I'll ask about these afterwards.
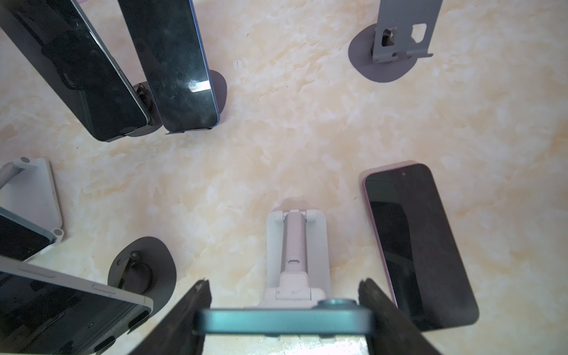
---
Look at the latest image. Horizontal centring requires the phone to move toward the left.
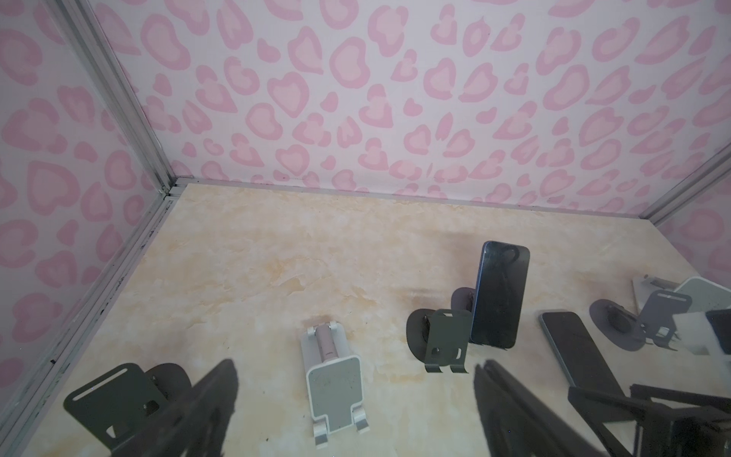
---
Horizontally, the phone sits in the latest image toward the right.
